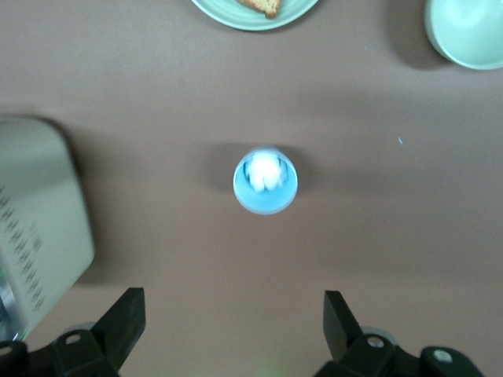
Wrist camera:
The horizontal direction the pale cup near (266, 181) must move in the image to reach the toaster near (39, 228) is left.
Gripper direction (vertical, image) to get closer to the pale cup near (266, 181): up.
